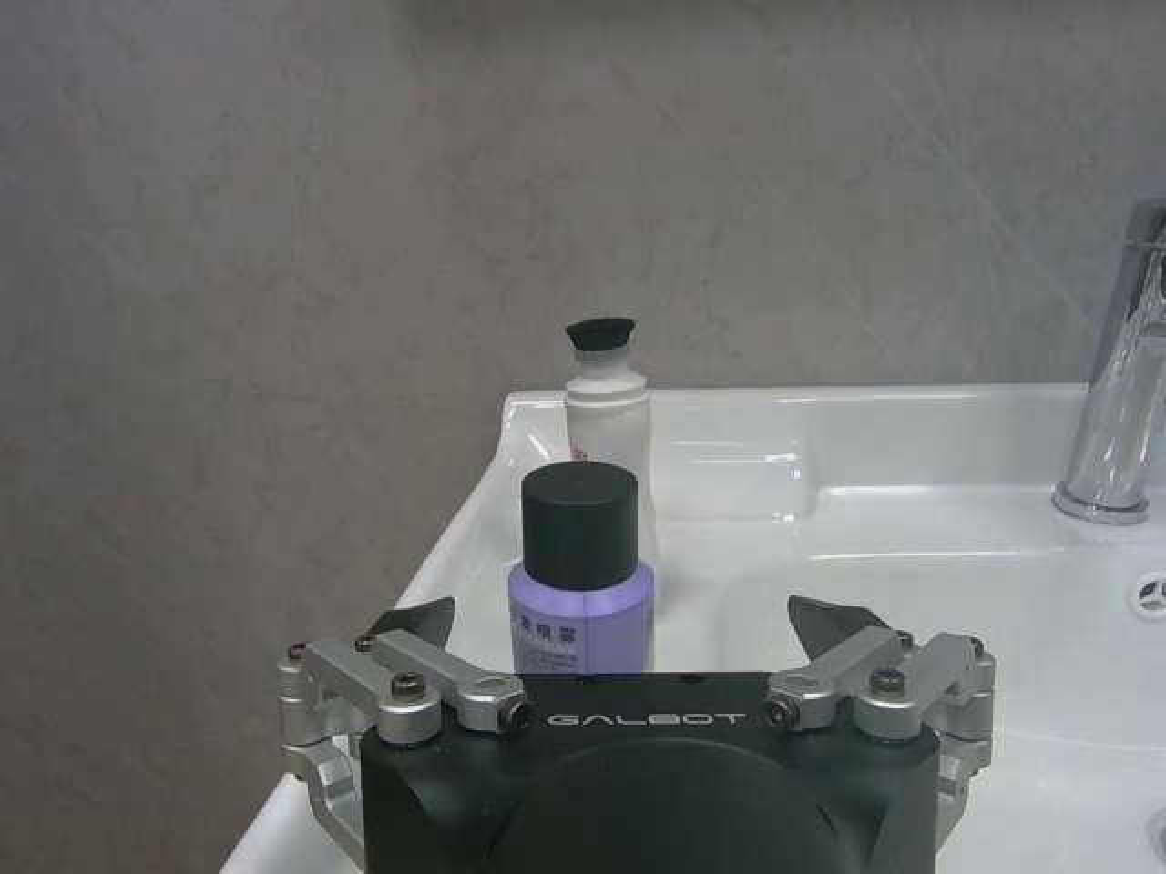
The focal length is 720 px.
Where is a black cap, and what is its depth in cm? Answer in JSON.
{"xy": [576, 501], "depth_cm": 18.8}
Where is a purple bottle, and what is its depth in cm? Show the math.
Position in the image: (580, 583)
Edge pixels: (514, 567), (649, 567)
Apparent size = 649 - 514 = 135 px
Physical size ~ 3.9 cm
Distance = focal length * physical size / apparent size = 720 * 3.9 / 135 = 20.8 cm
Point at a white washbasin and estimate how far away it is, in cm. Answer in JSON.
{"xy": [897, 501], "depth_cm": 47.3}
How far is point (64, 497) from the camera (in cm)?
57.3
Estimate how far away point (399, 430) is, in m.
0.537
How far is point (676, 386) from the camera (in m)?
0.510
